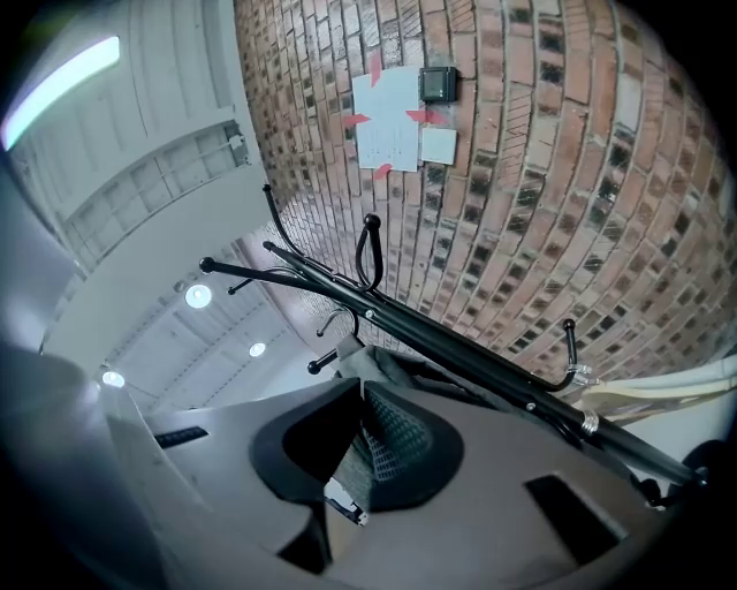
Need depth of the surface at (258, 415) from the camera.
about 0.055 m

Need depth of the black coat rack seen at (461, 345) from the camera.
about 0.206 m

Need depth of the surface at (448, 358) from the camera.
about 0.200 m

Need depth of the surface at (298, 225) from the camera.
about 1.042 m

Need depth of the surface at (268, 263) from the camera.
about 2.218 m

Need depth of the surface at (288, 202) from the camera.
about 0.951 m

